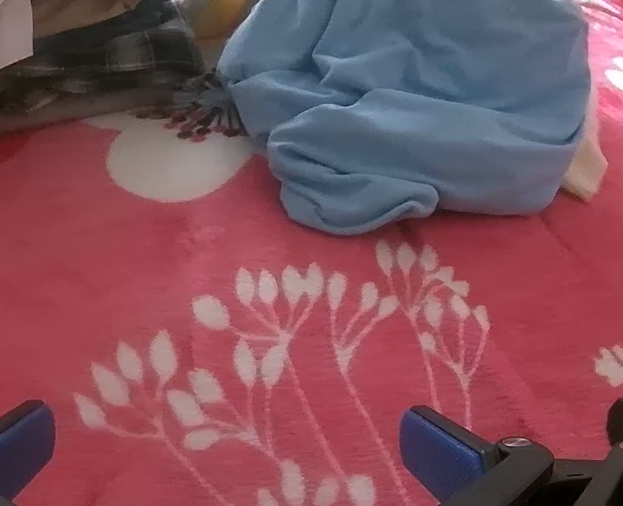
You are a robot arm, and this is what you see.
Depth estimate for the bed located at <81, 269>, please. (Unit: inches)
10.0 inches.
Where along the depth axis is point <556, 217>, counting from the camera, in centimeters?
That's 33.7 centimeters.
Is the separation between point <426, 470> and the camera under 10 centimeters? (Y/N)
N
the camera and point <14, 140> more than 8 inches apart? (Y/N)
Y
